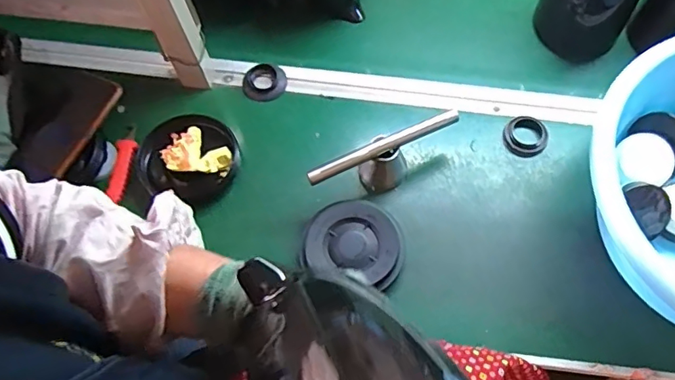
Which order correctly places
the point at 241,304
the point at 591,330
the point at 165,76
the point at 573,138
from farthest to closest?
1. the point at 165,76
2. the point at 573,138
3. the point at 591,330
4. the point at 241,304

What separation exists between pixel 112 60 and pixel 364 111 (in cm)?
34.1

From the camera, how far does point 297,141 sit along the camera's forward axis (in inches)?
28.45

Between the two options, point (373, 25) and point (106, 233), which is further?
point (373, 25)

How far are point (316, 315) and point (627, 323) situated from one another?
0.41 meters

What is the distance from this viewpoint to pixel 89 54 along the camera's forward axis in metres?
0.73

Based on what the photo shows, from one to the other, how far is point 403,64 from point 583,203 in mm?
308

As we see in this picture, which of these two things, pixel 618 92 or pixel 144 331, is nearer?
pixel 144 331

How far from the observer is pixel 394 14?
74.0 centimetres

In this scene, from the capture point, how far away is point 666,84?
57.9 cm

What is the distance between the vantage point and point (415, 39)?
732mm

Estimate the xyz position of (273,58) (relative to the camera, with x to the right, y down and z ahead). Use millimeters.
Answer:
(-86, -181, 733)

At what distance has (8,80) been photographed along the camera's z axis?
631 mm

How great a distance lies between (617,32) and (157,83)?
0.63 m

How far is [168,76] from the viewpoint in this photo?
71.8 cm

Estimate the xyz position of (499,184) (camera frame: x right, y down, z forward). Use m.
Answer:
(0.206, -0.007, 0.637)

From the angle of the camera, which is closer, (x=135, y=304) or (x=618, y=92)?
(x=135, y=304)

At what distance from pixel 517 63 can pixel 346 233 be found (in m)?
0.36

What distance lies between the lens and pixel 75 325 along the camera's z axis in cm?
33.1

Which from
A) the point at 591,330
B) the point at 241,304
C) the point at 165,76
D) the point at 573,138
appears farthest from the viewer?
the point at 165,76

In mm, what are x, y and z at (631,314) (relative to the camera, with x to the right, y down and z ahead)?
(343, 144, 564)

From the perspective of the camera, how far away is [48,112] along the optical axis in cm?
65.8

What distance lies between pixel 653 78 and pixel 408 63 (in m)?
0.31
